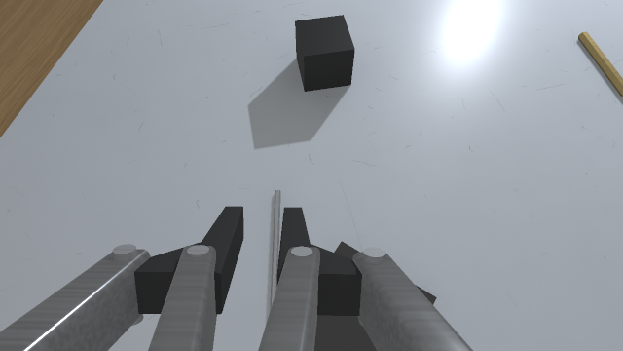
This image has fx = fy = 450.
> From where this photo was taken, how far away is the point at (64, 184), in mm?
Approx. 259 mm
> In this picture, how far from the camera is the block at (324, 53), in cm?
Approx. 27.0 cm
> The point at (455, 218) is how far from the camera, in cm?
Approx. 24.8 cm
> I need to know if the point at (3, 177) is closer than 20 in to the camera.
Yes
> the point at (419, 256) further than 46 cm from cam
No
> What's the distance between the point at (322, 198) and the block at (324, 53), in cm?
Approx. 8.8 cm
